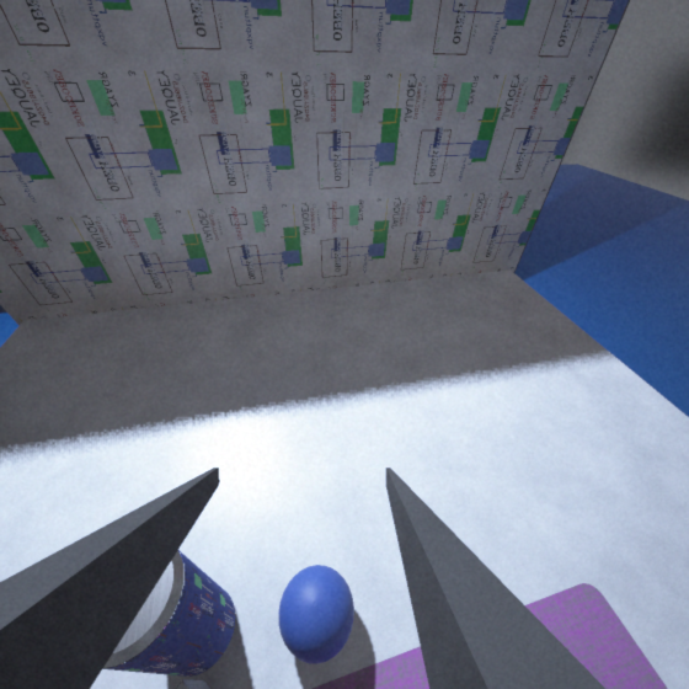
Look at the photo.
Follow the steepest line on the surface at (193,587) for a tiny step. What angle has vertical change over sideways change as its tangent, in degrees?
90°
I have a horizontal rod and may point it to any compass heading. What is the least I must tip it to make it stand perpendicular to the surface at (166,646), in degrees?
0°
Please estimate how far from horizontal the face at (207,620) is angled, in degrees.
90°
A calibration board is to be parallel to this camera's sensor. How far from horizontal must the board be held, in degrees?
48°
